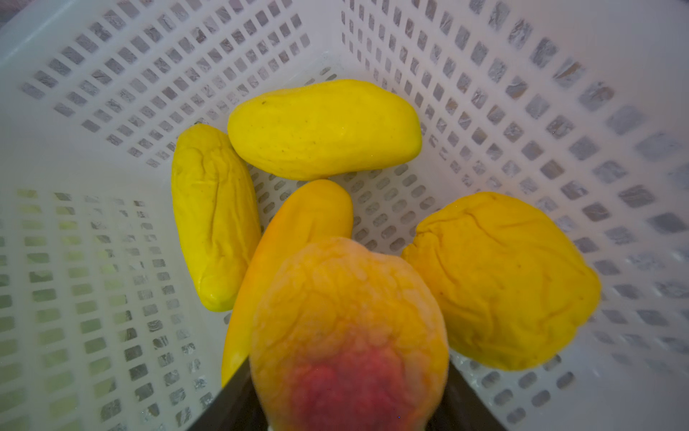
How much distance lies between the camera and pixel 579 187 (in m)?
0.09

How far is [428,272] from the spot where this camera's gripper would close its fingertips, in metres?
0.04

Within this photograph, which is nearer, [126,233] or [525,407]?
[525,407]

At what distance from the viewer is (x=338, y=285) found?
66mm

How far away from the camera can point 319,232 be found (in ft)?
0.40

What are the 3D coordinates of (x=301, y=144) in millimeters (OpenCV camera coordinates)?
(-26, -36, 140)

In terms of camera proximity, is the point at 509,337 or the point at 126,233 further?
the point at 126,233

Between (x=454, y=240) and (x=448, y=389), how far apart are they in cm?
5.1

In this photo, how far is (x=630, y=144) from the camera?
0.239ft

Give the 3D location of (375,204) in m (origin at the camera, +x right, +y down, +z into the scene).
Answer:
(0.020, -0.004, 0.170)

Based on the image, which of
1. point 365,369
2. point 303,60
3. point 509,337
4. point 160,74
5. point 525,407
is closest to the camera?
point 365,369

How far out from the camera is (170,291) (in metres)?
0.17

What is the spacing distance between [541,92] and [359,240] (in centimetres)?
11.7

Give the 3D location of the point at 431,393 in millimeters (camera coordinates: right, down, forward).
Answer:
(22, 44, 62)

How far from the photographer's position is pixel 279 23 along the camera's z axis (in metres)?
0.17

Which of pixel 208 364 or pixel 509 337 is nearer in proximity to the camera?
pixel 509 337

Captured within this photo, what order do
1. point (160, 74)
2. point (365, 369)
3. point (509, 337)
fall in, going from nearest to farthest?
1. point (365, 369)
2. point (509, 337)
3. point (160, 74)

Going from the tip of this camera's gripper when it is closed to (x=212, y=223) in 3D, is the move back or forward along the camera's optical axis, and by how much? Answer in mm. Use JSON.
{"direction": "forward", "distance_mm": 47}

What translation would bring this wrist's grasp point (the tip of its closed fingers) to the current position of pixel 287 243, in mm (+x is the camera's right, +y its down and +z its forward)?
(-28, -35, 25)

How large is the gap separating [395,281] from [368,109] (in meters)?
0.10

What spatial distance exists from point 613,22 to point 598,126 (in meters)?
0.03

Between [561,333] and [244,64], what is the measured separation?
0.23 meters

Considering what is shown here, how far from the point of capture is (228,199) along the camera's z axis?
0.15 meters

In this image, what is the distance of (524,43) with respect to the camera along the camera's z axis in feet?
0.28

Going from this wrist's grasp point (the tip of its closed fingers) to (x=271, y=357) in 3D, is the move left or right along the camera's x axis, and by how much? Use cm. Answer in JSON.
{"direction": "left", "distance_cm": 1.9}

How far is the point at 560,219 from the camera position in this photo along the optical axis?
0.10m

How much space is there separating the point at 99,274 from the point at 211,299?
7.3 cm
